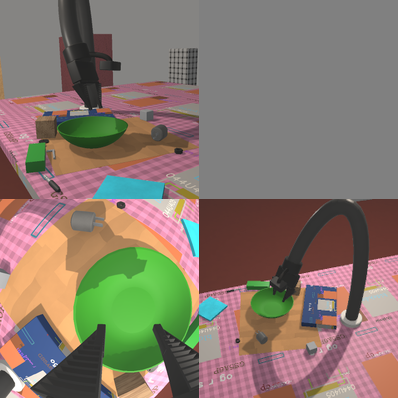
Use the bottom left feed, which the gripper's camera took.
Q1. What's the distance to the point at (82, 324) from the camera position? Answer in a sentence.
A1. Along the camera's viewing axis, the point at (82, 324) is 14.3 cm out.

Q2. Pick the nearer of the cube at pixel (132, 386) and the block at pixel (197, 329). Answer in a sentence.
A2. Of the block at pixel (197, 329) and the cube at pixel (132, 386), the one nearer the lens is the cube.

Q3. How much farther from the camera is the point at (20, 270) than the charger at pixel (84, 221)? Answer in a sentence.
A3. Along the optical axis, the point at (20, 270) is offset behind the charger at pixel (84, 221) by 3.2 cm.

Q4. If I'm looking through this camera, how far away is the bowl at pixel (133, 306)? Answer in a sentence.
A4. From the lens, the bowl at pixel (133, 306) is about 17.6 cm away.

Q5. How much distance lies between the cube at pixel (132, 386) and the box at pixel (37, 352), point to point? Answer in a sentence.
A5. The estimated distance from the box at pixel (37, 352) to the cube at pixel (132, 386) is 16.7 cm.

